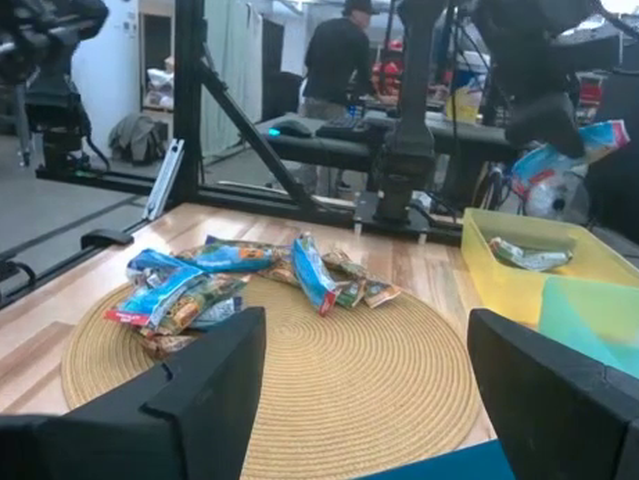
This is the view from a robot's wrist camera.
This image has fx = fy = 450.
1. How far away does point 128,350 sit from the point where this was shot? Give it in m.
0.369 m
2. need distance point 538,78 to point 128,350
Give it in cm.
47.5 cm
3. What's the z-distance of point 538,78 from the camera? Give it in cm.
46.8 cm
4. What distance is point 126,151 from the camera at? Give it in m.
2.303 m
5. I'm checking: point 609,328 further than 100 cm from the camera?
No
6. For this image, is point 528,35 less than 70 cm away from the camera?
Yes
